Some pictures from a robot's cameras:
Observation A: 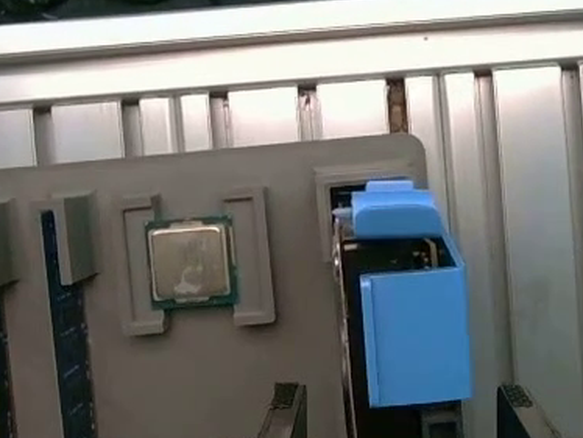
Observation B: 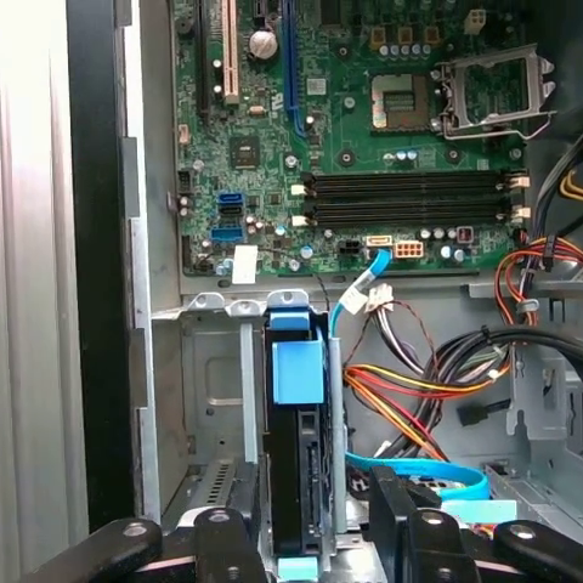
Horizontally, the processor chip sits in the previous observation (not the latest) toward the left.
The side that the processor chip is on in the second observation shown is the right.
